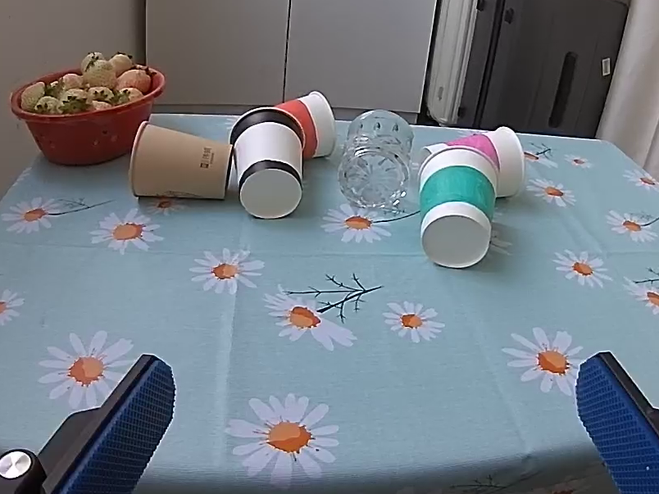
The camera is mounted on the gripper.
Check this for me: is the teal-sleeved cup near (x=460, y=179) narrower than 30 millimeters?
no
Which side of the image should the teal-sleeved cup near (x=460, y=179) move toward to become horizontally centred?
left
